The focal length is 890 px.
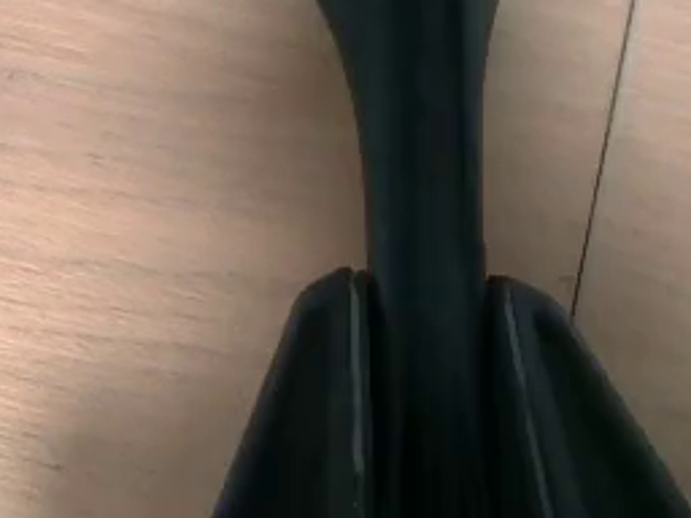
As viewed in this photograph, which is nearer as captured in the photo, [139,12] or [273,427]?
[273,427]

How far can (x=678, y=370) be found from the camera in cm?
12.3

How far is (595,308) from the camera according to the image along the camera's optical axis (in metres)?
0.127

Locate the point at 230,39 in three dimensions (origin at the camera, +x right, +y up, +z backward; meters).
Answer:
(-0.018, 0.035, -0.147)

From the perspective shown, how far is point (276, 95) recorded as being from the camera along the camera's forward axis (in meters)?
0.143

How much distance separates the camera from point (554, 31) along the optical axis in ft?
0.505

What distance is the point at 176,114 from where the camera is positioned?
14.0 cm

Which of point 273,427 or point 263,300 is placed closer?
point 273,427

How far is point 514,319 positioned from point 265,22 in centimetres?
7.0

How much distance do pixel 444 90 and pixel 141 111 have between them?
51 millimetres

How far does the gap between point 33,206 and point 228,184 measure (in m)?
0.029

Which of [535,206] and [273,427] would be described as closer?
[273,427]

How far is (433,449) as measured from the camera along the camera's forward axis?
10.4 cm

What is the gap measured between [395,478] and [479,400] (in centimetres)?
1.4

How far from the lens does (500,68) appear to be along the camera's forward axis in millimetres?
149

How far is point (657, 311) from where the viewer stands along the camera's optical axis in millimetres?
127

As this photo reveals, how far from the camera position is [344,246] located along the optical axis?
0.131 meters

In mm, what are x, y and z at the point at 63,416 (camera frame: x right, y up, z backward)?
(-38, -21, -118)

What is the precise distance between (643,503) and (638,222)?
0.060 m

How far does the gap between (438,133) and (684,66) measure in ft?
0.198

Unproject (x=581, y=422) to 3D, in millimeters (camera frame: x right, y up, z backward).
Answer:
(26, -18, -94)
